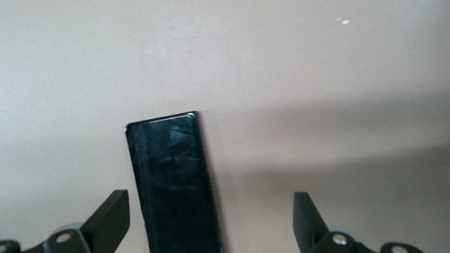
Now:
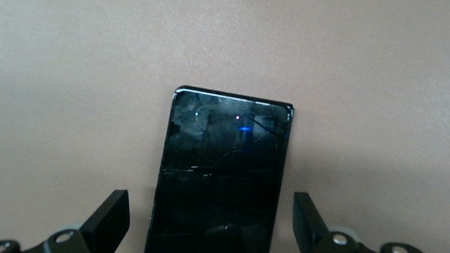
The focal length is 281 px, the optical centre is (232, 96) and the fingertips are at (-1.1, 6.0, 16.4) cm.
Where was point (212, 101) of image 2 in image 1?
[146, 126]
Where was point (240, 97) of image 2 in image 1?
[160, 119]
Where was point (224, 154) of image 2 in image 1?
[165, 155]
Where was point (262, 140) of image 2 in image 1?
[183, 140]
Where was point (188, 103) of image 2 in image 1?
[133, 133]
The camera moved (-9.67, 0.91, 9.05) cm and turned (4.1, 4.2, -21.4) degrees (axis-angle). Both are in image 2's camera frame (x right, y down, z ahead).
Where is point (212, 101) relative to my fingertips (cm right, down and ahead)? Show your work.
Same point in image 1: (146, 126)
Lens distortion: small
Corrected for the turn = (146, 126) rotated by (-4.1, -4.2, 21.4) degrees = (114, 109)
Parallax in x = 114 - 212 = -98 px
Pixels from centre = 114 - 232 = -118 px
Depth = (focal length · move right - pixels from centre · move ahead) / parallax = (281 · (-9.67) - (-118) · 9.05) / (-98) = (-2717.27 - (-1067.9)) / (-98) = -1649.37 / (-98) = 16.8 cm
Right of the camera = (x - centre x) · depth / focal length = (212 - 232) · 16.8 / 281 = -1.2 cm
Down from the camera = (y - centre y) · depth / focal length = (101 - 96) · 16.8 / 281 = 0.3 cm
From the fingertips = (right, down, depth) - fingertips = (-1.2, 0.3, 16.8) - (-1.1, 6.0, 16.4) = (-0.1, -5.7, 0.4) cm
If I closed now, would that point be between the fingertips? no
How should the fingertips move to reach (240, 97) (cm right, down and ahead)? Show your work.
Same point in image 1: (160, 119)
Lens distortion: small
Corrected for the turn = (160, 119) rotated by (-4.1, -4.2, 21.4) degrees = (130, 107)
Parallax in x = 130 - 240 = -110 px
Pixels from centre = 130 - 232 = -102 px
Depth = (focal length · move right - pixels from centre · move ahead) / parallax = (281 · (-9.67) - (-102) · 9.05) / (-110) = (-2717.27 - (-923.1)) / (-110) = -1794.17 / (-110) = 16.3 cm
Right of the camera = (x - centre x) · depth / focal length = (240 - 232) · 16.3 / 281 = 0.5 cm
Down from the camera = (y - centre y) · depth / focal length = (97 - 96) · 16.3 / 281 = 0.1 cm
From the fingertips = (right, down, depth) - fingertips = (0.5, 0.1, 16.3) - (-1.1, 6.0, 16.4) = (1.6, -5.9, -0.1) cm
If I closed now, would that point be between the fingertips? no
